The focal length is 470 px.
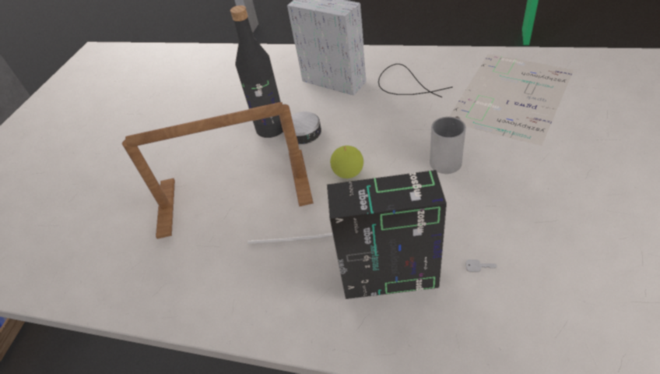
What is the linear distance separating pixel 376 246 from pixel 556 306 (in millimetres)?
310

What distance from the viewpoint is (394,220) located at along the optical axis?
2.128 ft

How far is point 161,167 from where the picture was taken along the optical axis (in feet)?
3.563

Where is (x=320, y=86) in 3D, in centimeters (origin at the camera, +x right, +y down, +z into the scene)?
(-2.5, -26.3, 122.3)

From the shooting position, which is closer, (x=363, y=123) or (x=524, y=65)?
(x=363, y=123)

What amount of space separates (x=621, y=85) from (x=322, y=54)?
69.8cm

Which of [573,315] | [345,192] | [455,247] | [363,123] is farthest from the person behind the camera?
[363,123]

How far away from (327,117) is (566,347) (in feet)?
2.290

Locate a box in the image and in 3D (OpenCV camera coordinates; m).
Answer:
(329,44), at (-0.001, -0.337, 1.105)

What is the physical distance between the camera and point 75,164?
1.133 meters

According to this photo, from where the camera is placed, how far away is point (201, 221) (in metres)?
0.955

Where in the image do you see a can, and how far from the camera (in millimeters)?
(307, 127), 1063 millimeters

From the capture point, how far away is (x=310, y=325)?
2.529 feet

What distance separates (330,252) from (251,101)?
1.302 ft

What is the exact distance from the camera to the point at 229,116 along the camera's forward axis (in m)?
0.852

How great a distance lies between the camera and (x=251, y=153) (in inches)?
42.46

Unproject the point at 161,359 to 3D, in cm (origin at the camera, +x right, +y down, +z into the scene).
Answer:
(-60.2, 61.6, 167.4)

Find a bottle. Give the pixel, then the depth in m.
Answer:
[255,74], 0.982 m

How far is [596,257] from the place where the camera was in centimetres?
79.0

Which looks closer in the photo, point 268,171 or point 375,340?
point 375,340
